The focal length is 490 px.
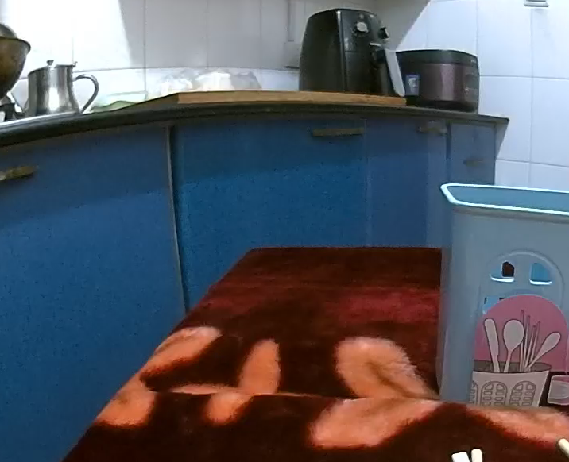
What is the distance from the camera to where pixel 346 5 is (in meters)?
1.655

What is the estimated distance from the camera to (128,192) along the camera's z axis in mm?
641

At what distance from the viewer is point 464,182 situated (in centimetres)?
138.4

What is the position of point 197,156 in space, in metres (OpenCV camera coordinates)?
(-0.129, -0.112, 0.715)

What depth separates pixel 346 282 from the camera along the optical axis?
441mm

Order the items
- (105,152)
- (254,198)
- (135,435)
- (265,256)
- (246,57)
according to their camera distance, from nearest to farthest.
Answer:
(135,435)
(265,256)
(105,152)
(254,198)
(246,57)

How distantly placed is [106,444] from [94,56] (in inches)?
41.51

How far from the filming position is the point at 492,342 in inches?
8.88

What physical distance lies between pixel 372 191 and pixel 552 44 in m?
0.904

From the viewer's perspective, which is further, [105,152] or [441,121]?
[441,121]

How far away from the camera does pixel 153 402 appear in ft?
0.857

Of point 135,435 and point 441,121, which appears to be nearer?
point 135,435

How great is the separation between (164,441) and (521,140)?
1.572m

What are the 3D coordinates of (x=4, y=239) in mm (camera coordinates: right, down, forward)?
(-335, -7, 519)

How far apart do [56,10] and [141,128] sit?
0.607 metres

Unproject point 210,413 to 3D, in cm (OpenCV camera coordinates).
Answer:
(-4.1, 9.5, 24.6)

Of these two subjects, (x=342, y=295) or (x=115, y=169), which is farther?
(x=115, y=169)

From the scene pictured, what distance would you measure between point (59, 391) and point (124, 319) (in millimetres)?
135

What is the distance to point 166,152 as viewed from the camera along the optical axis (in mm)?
678

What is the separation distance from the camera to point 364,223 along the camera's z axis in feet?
3.413

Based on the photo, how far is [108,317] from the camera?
63.2 centimetres

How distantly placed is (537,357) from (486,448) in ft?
0.195

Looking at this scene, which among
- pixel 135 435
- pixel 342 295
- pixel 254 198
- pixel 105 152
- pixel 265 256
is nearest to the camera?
pixel 135 435
